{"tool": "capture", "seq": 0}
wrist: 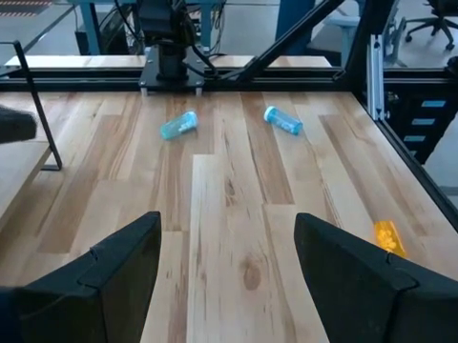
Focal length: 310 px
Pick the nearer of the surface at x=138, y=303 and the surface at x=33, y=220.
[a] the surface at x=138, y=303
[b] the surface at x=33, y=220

a

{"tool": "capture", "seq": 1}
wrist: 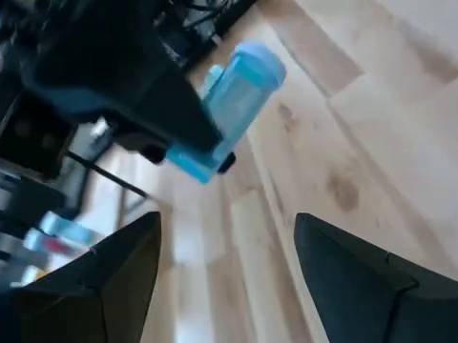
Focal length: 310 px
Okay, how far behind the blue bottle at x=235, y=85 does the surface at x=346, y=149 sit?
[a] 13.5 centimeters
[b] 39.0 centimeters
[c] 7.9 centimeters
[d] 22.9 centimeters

a

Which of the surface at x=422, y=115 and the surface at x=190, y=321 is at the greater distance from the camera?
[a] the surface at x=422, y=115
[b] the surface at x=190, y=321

b

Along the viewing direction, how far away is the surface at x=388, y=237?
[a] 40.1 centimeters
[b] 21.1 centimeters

b

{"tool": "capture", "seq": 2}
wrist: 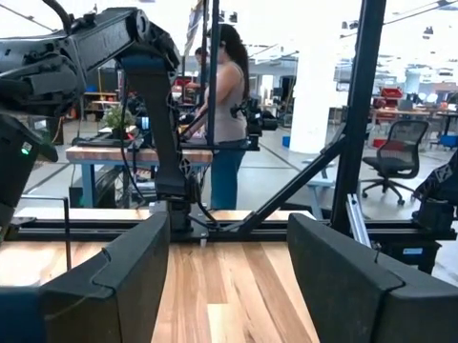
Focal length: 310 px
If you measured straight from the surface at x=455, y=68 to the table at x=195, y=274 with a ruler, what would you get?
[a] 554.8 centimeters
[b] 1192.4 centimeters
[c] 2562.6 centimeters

a

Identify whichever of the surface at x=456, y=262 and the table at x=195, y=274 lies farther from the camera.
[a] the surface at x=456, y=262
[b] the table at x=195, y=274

a

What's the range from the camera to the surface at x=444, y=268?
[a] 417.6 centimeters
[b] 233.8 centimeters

b

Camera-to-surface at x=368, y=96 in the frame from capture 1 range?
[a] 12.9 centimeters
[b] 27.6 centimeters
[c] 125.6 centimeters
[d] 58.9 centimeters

b

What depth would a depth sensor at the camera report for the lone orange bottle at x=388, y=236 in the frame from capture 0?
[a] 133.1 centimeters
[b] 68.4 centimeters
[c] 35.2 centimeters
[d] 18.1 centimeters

c

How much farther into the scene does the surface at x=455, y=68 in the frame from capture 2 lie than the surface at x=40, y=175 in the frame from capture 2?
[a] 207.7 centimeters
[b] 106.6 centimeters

b

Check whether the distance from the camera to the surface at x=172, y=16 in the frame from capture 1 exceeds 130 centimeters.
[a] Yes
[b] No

b

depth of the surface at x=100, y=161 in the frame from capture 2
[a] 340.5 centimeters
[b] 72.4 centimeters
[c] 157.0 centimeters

c

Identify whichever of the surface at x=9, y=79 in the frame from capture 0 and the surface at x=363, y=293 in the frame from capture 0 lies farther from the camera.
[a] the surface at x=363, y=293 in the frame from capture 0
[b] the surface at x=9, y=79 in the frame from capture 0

b

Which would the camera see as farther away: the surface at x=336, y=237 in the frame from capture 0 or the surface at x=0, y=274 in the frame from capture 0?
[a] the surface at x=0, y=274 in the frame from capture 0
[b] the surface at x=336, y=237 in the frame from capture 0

a

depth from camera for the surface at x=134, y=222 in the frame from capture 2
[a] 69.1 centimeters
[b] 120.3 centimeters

a

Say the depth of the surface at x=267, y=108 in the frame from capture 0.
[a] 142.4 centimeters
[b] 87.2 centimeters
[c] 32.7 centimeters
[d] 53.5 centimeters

d

